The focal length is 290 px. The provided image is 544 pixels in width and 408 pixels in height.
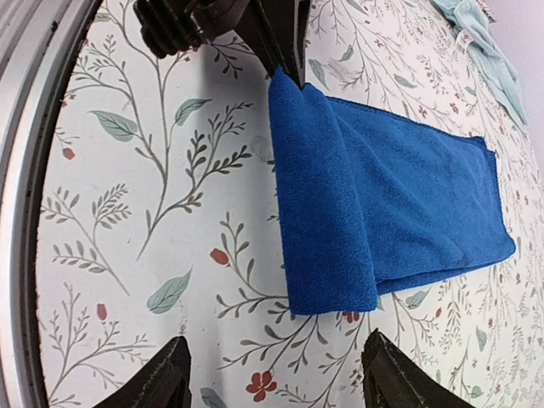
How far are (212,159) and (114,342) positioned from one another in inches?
4.53

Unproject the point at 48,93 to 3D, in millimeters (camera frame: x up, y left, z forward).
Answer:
(68, 141, 134)

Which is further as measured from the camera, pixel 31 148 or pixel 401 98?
pixel 401 98

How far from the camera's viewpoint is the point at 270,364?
0.146 meters

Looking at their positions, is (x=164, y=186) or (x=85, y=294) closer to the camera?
(x=85, y=294)

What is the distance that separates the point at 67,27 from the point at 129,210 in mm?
149

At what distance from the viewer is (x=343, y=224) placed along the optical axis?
0.145 metres

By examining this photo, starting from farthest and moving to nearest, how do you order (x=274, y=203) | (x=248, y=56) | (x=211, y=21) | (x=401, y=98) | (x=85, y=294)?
(x=401, y=98) → (x=248, y=56) → (x=274, y=203) → (x=85, y=294) → (x=211, y=21)

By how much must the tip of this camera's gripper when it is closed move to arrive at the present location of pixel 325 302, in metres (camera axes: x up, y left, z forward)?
(0.002, -0.025, 0.045)

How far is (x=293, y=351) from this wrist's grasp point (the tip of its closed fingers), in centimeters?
6.9

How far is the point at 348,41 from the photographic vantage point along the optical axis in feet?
0.801

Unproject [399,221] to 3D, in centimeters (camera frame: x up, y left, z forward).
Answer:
(-1.4, -8.8, 18.8)

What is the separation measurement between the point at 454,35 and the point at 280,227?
493 mm

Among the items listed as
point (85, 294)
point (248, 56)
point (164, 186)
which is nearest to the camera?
point (85, 294)

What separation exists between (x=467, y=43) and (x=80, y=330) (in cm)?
59.2

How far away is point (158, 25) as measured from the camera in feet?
0.244

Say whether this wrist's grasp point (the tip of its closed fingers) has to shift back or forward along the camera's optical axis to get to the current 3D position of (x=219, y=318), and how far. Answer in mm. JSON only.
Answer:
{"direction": "forward", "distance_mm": 50}

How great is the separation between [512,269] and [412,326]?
0.212m

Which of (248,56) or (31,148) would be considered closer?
(31,148)

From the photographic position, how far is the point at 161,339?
5.09 inches

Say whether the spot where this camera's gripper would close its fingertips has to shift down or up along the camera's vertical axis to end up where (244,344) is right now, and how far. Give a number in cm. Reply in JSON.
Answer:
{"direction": "down", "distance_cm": 2.5}

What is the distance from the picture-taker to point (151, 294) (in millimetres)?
134

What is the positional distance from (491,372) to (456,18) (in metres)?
0.496

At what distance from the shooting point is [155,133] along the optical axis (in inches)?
6.11

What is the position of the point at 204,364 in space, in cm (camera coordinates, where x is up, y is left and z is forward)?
(-8.5, 3.6, 13.3)

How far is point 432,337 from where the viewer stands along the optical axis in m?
0.194

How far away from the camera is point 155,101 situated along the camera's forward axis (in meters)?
0.160
